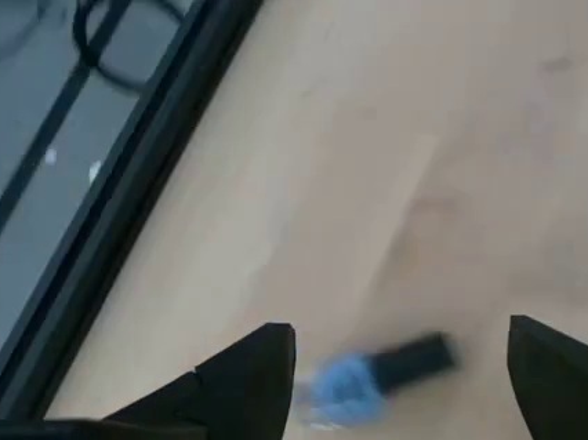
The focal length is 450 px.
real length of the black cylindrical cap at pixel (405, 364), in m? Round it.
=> It's about 0.03 meters long.
